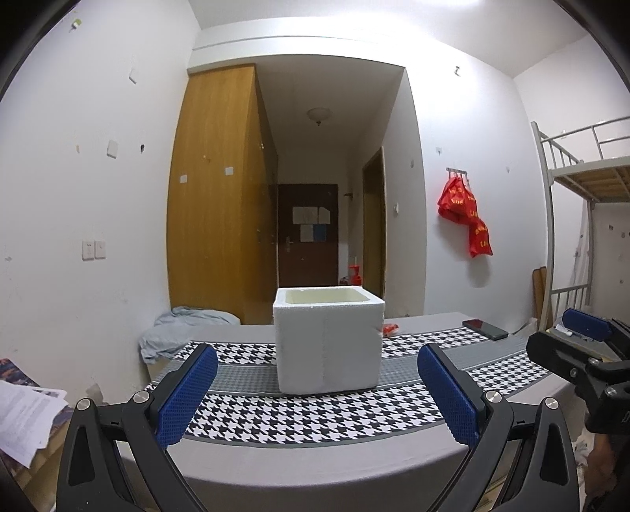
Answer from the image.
Camera-to-black phone at (485, 329) range?

23.2 inches.

What depth would a depth sensor at the camera report for the blue-grey cloth at (181, 331)?

49.3 inches.

How far off is the spot at (378, 335) from whoever took this picture?

15.0 inches.

Depth-wise, which is further back, the spot at (415, 334) or the white foam box at (328, 341)?

The spot at (415, 334).

